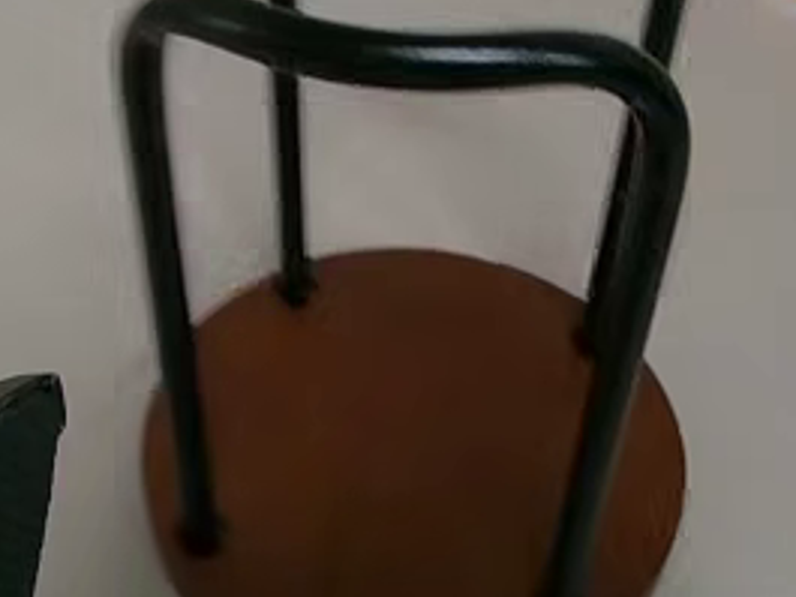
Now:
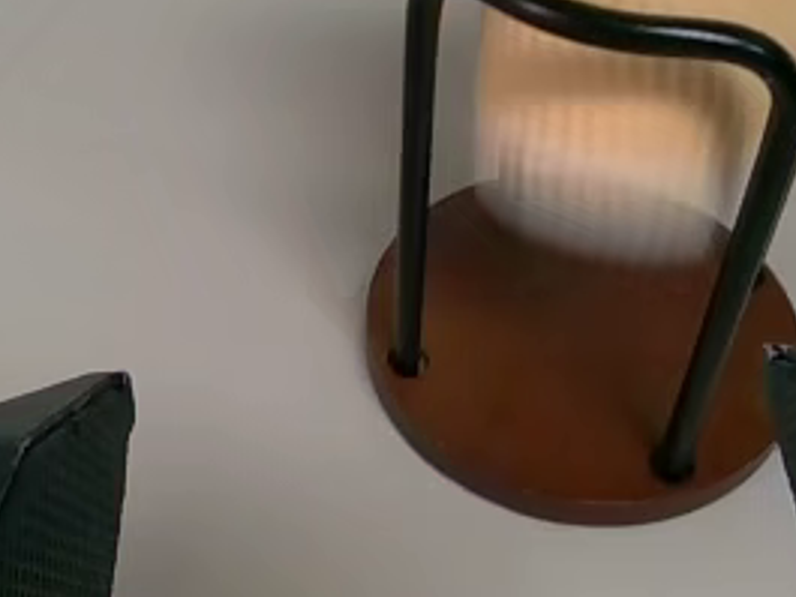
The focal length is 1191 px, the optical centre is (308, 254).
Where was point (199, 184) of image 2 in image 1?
hidden
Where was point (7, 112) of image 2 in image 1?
[402, 194]
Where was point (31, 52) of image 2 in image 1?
[435, 128]
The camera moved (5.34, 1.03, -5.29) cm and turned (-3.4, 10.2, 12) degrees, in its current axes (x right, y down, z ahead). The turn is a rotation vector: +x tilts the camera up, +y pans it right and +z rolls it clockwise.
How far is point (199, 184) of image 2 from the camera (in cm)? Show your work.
Same point in image 1: hidden, so can't triangulate
Depth ≈ 32.4 cm
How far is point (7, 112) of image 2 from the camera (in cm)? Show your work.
Same point in image 1: (402, 194)
Lens distortion: small
Without the rotation = (402, 194) rotated by (3.4, -10.2, -12) degrees = (169, 127)
Disparity in x = 169 - 7 = 162 px
Pixels from centre = 169 - 308 = -139 px
Depth = (focal length · move right - pixels from centre · move ahead) / disparity = (1191 · 5.34 - (-139) · (-5.29)) / 162 = (6359.94 - 735.31) / 162 = 5624.63 / 162 = 34.7 cm
